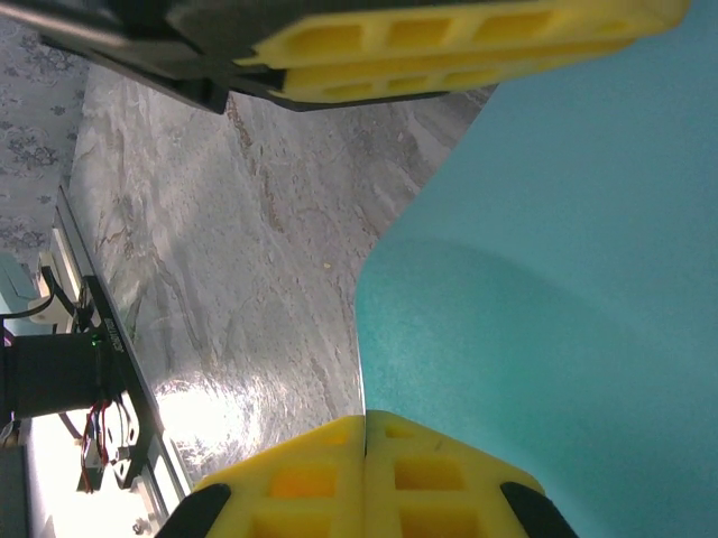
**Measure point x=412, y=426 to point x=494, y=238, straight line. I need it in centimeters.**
5.8 centimeters

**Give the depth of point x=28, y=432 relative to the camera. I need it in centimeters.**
64.2 centimeters

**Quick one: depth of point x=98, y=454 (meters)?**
0.347 meters

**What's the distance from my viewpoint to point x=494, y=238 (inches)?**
4.6 inches

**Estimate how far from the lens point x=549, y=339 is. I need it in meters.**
0.108 meters

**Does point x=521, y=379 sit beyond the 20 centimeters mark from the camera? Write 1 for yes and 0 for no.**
0

